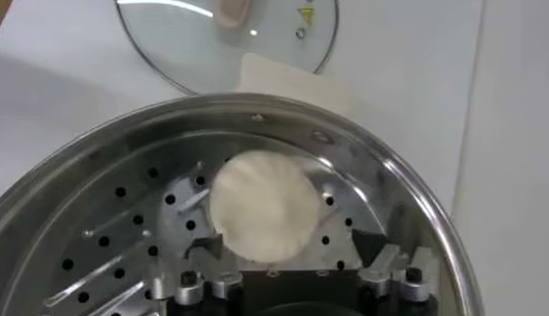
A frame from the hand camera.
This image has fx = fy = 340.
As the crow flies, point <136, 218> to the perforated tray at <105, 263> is 3.4 cm.
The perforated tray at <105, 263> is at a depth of 22.3 cm.
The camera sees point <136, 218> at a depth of 23.3 cm.
